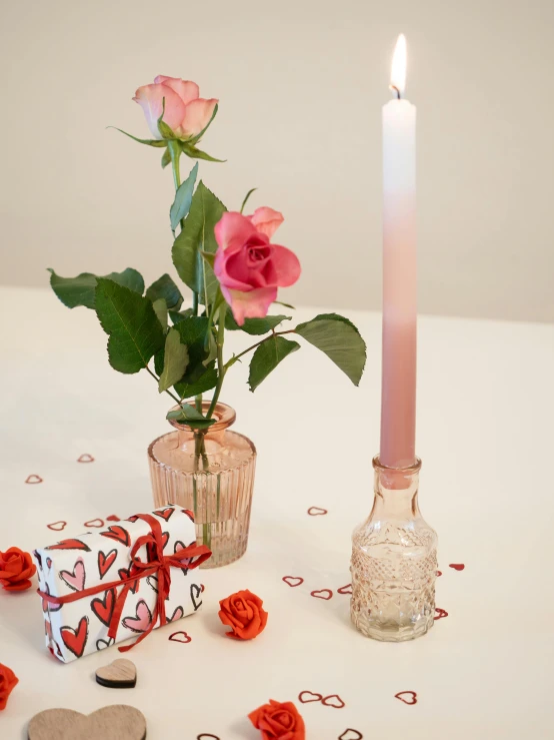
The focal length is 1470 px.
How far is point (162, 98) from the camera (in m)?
0.95
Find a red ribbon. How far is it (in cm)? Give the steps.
Pixel: (141, 572)
Opposite edges: (57, 604), (205, 546)
Size in the image = sqrt((205 - 57)**2 + (604 - 546)**2) = 159 px
Actual size ~ 9.9 cm
Depth = focal length * actual size / size in the image = 1470 * 9.9 / 159 = 91.5 cm
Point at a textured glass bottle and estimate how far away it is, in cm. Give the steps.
Pixel: (394, 560)
Opposite edges: (392, 640), (396, 470)
Size in the image = sqrt((396 - 392)**2 + (640 - 470)**2) = 170 px
Actual size ~ 10.5 cm
Depth = focal length * actual size / size in the image = 1470 * 10.5 / 170 = 90.8 cm
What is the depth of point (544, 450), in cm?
120.4
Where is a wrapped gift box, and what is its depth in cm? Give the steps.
Pixel: (119, 582)
Opposite edges: (45, 620), (195, 540)
Size in the image = sqrt((195 - 45)**2 + (620 - 540)**2) = 170 px
Actual size ~ 10.4 cm
Depth = focal length * actual size / size in the image = 1470 * 10.4 / 170 = 89.9 cm
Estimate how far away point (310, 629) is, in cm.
92.3
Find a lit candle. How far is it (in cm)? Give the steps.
Pixel: (400, 272)
Opposite edges: (397, 465), (403, 35)
Size in the image = sqrt((403 - 397)**2 + (465 - 35)**2) = 430 px
Actual size ~ 25.0 cm
Depth = focal length * actual size / size in the image = 1470 * 25.0 / 430 = 85.5 cm
